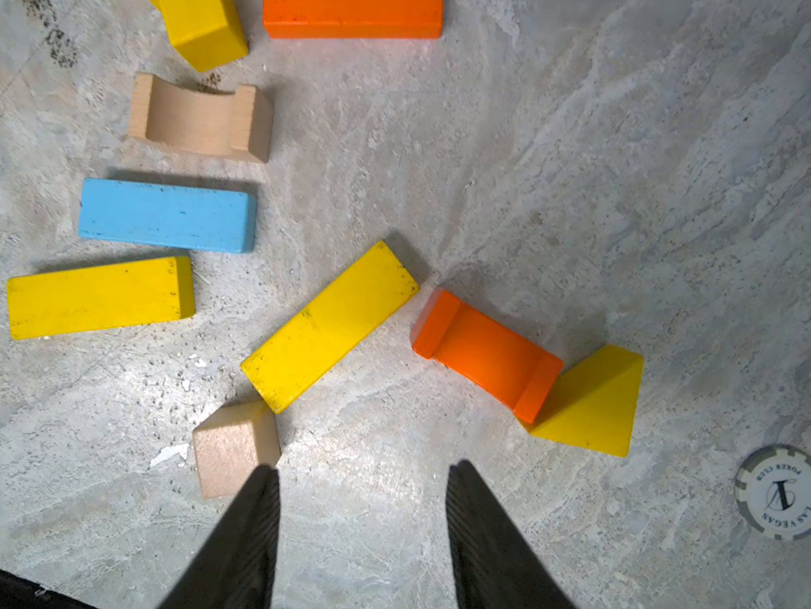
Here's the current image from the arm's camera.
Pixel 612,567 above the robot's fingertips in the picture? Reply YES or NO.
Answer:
NO
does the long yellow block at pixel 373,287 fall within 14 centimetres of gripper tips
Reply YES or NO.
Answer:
YES
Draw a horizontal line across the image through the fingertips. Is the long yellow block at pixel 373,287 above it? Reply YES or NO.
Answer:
YES
